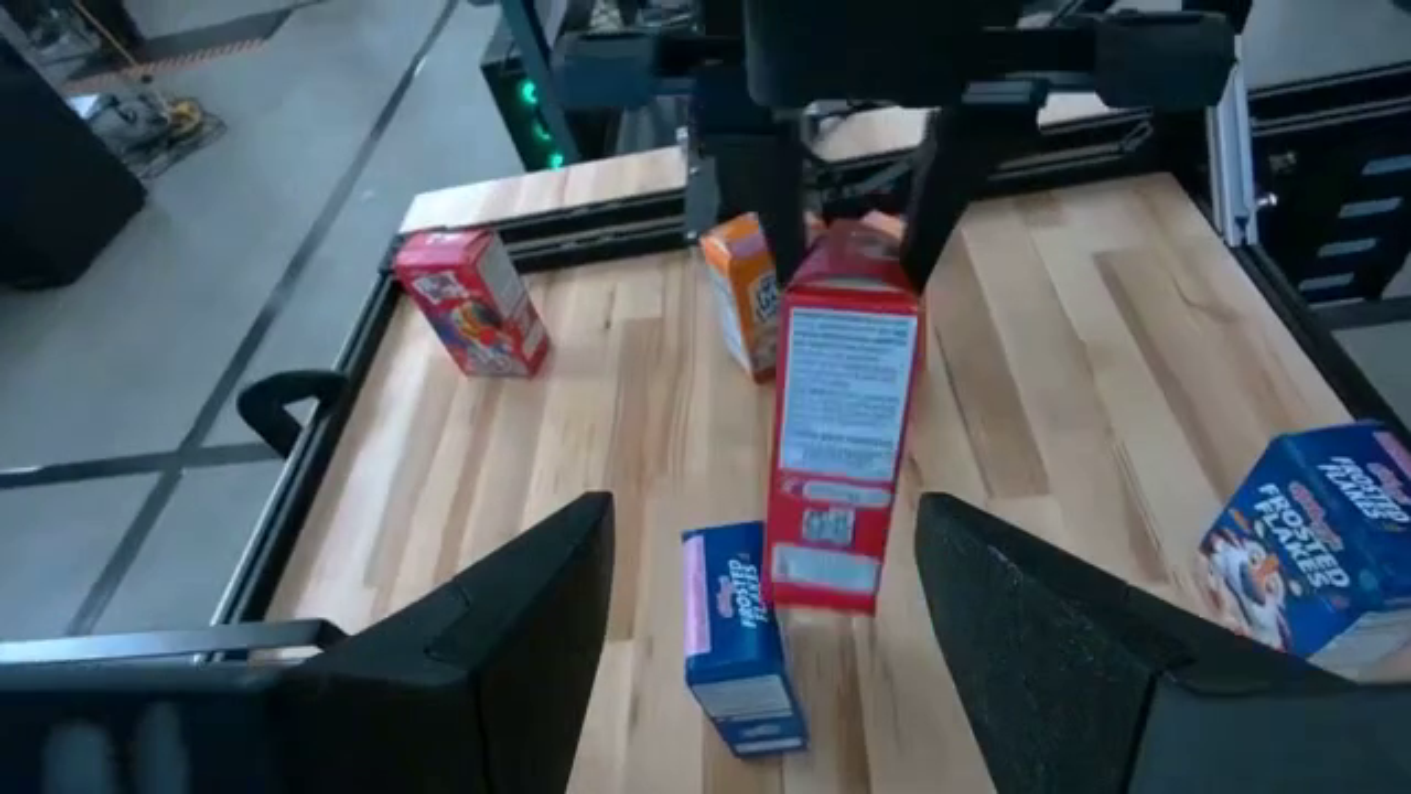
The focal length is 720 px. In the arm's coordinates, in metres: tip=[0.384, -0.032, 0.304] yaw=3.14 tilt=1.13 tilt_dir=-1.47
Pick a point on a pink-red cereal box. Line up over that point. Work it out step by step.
Pink-red cereal box: at (843, 444)
Where the gripper would land: below the picture
Error right in the picture ≈ 0.014 m
Error up in the picture ≈ 0.084 m
Picture right, in the arm's axes = (cos(yaw), sin(yaw)) = (cos(3.14), sin(3.14)) = (-1.000, 0.002)
Picture up, in the arm's axes = (-sin(yaw), cos(yaw)) = (-0.002, -1.000)
Move = error right · picture right + error up · picture up = 0.014 · (-1.000, 0.002) + 0.084 · (-0.002, -1.000) = (-0.014, -0.084) m
Goal = tip + move = (0.384, -0.032) + (-0.014, -0.084) = (0.370, -0.116) m
Length of the move = √((-0.014)² + (-0.084)²) = 0.085 m
Lined up to begin with (within 0.02 m)? 0.085 ≥ 0.02, so no
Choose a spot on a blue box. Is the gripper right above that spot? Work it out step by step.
Blue box: at (739, 629)
Where the gripper would land: below the picture
Error right in the picture ≈ -0.039 m
Error up in the picture ≈ 0.076 m
Picture right, in the arm's axes = (cos(yaw), sin(yaw)) = (cos(3.14), sin(3.14)) = (-1.000, 0.002)
Picture up, in the arm's axes = (-sin(yaw), cos(yaw)) = (-0.002, -1.000)
Move = error right · picture right + error up · picture up = -0.039 · (-1.000, 0.002) + 0.076 · (-0.002, -1.000) = (0.039, -0.076) m
Goal = tip + move = (0.384, -0.032) + (0.039, -0.076) = (0.423, -0.108) m
Length of the move = √(0.039² + (-0.076)²) = 0.085 m
Lined up (within 0.02 m)? 0.085 ≥ 0.02, so no
